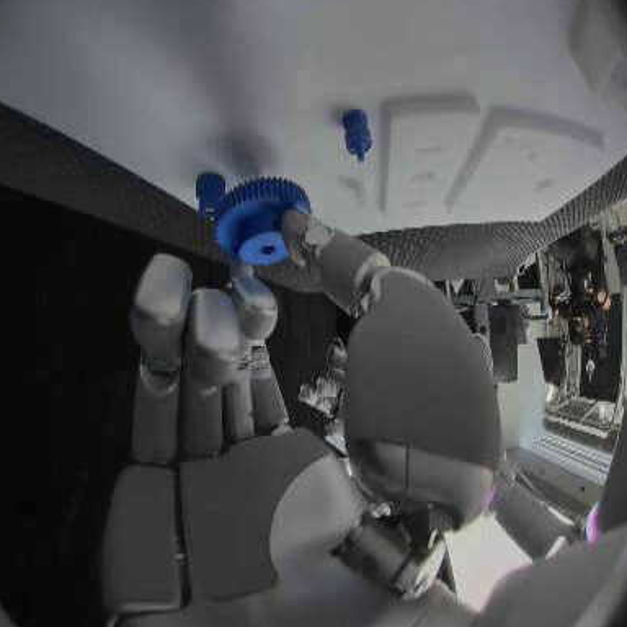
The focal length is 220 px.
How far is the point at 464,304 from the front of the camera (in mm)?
1086

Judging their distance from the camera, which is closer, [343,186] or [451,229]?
[343,186]

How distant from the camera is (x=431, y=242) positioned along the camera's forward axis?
30.1 centimetres

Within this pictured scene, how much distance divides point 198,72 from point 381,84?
0.08m

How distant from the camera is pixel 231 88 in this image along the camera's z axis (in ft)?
0.25

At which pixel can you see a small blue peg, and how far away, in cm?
(355, 131), 9.6 cm

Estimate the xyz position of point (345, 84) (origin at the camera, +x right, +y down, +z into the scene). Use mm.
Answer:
(17, -84, 80)

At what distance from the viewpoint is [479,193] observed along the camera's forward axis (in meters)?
0.16

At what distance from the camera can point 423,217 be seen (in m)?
0.21

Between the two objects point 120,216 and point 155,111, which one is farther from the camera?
point 120,216

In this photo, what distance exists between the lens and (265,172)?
14.0 centimetres

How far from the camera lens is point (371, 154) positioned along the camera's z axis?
0.417ft

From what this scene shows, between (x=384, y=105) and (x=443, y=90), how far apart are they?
3.1cm

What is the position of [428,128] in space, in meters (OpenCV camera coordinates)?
(0.064, -0.078, 0.093)

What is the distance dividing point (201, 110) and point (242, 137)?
29 mm

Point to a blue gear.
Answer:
(262, 217)

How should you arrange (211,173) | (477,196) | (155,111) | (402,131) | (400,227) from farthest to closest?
(400,227), (477,196), (211,173), (402,131), (155,111)

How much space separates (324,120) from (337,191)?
72mm

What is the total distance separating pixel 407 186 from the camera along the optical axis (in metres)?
0.15
